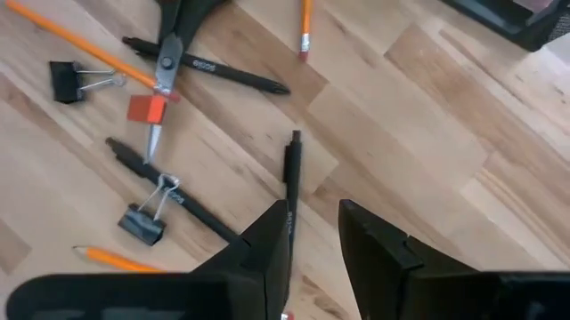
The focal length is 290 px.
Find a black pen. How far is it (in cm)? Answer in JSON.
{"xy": [147, 49], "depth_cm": 23.1}
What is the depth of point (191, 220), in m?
0.235
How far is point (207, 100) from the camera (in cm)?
23.6
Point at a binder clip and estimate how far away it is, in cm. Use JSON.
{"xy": [143, 225], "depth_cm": 22.5}
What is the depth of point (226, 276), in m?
0.035
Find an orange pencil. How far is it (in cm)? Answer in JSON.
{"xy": [95, 253], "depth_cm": 23.3}
